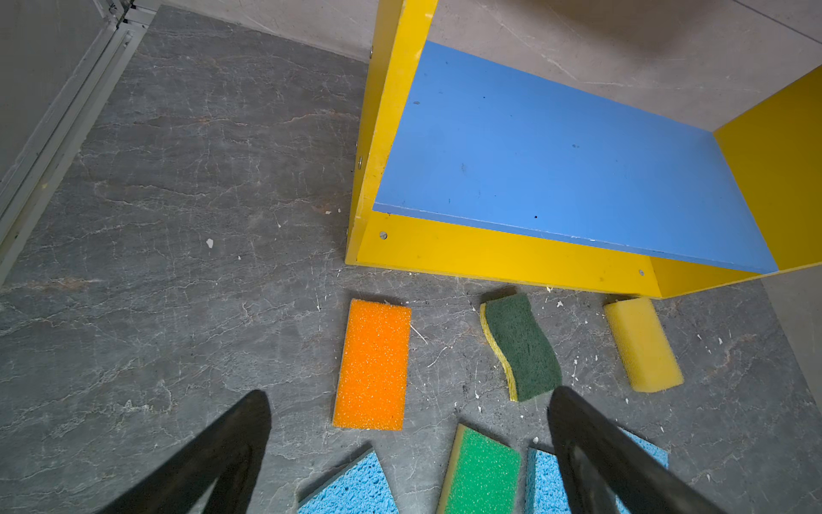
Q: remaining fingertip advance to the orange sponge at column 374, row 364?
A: 15.1 centimeters.
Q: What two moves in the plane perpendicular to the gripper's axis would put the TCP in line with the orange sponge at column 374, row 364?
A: Left: 3.7 centimeters, then down: 14.9 centimeters.
